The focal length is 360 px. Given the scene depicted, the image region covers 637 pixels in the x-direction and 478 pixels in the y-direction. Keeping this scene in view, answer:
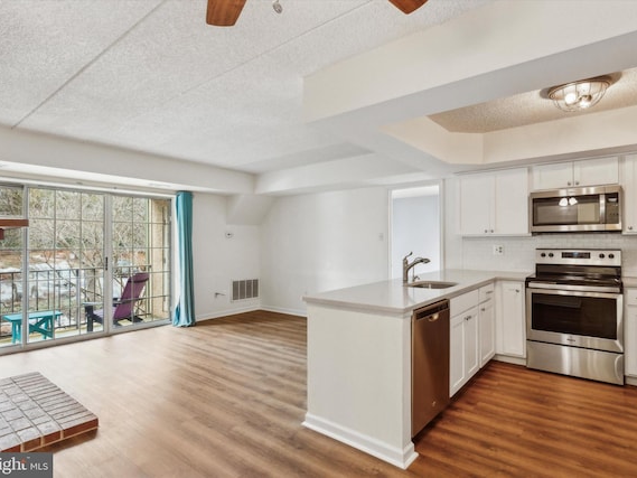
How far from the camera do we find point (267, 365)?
389 cm

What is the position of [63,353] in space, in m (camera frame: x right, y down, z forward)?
(-3.10, 1.39, 4.51)

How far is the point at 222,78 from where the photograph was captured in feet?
8.53

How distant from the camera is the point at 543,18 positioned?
1.62 meters

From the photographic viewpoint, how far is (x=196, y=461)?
7.26 feet

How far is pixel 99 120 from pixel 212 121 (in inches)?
41.3

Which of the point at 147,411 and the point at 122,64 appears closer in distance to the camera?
the point at 122,64

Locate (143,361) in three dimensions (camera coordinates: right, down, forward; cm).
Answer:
(-196, 138, 414)

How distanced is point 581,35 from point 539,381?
9.70 feet

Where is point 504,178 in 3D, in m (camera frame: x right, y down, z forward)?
(2.08, -0.67, 3.92)

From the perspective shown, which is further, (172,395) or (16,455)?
(172,395)

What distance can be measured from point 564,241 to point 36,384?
5429 mm

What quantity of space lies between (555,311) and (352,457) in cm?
250

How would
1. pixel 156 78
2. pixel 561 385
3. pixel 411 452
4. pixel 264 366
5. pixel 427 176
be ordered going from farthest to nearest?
pixel 427 176 > pixel 264 366 > pixel 561 385 > pixel 156 78 > pixel 411 452

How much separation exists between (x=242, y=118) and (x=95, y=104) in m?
1.20

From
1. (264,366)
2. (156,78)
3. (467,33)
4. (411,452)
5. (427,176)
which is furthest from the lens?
(427,176)

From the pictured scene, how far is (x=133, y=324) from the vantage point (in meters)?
5.70

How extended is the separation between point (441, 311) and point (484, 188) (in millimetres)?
2127

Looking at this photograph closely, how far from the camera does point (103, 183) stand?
5171 millimetres

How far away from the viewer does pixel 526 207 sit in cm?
377

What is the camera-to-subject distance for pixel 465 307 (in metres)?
3.01

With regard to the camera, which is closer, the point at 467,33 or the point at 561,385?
the point at 467,33

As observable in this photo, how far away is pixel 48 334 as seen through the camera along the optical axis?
193 inches
